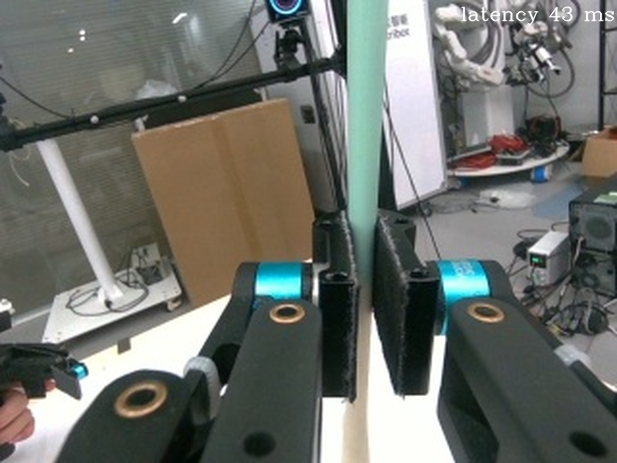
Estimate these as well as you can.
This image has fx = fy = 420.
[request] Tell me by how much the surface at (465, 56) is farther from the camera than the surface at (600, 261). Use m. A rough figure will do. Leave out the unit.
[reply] 1.2
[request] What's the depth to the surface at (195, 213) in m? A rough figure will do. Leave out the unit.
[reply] 2.0
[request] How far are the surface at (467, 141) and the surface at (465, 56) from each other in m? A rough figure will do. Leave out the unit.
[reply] 0.6
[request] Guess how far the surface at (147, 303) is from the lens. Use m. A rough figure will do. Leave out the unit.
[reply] 2.1
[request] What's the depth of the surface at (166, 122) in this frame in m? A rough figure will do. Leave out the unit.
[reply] 2.1
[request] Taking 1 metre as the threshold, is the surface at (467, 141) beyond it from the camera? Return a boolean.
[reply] True
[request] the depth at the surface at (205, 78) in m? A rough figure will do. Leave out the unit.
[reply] 2.6
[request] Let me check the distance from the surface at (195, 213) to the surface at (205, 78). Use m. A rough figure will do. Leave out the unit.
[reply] 1.1
